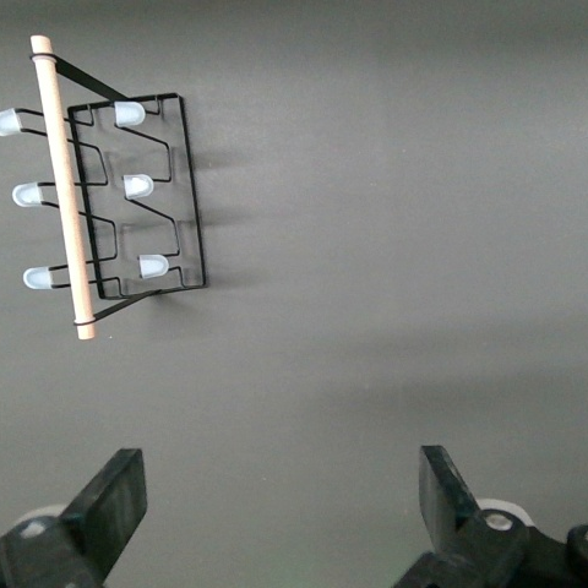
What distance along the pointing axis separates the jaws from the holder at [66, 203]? I'd say 9.7 in.
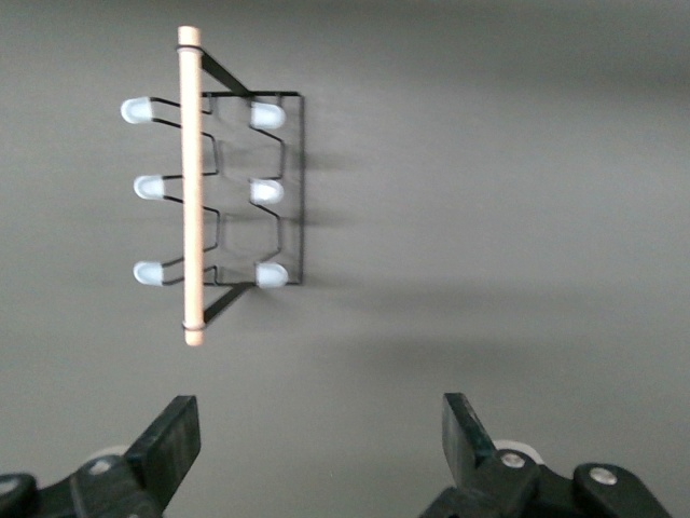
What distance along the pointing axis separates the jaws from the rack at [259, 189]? I'd say 7.9 in.
